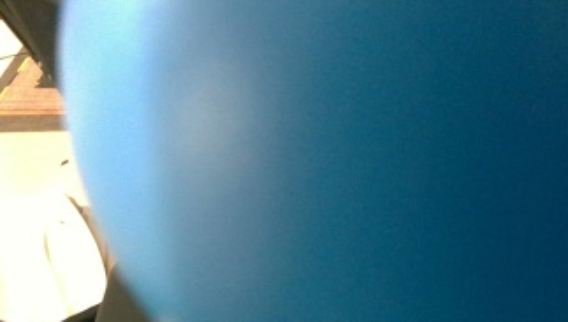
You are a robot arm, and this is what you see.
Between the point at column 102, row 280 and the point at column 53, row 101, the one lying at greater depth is the point at column 53, row 101.
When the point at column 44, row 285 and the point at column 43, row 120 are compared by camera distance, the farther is the point at column 43, row 120.
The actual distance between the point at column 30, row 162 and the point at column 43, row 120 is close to 9.2 inches.
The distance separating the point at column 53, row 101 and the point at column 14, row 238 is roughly 52.8 inches.
